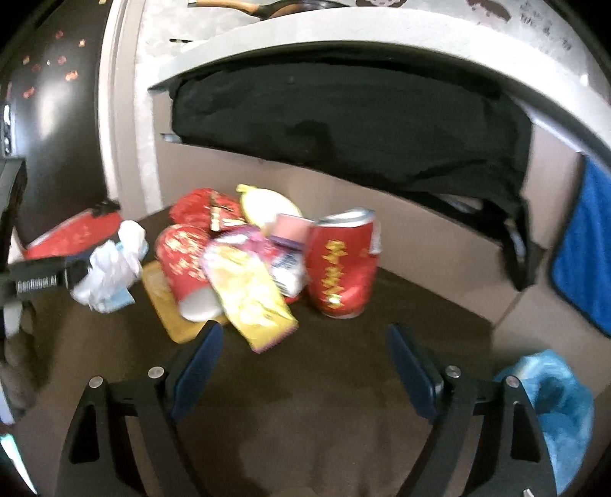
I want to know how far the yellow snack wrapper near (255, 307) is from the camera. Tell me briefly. Roughly 19.7 cm from the viewpoint.
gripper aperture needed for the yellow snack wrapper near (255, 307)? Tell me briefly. Best guess: 5.1 cm.
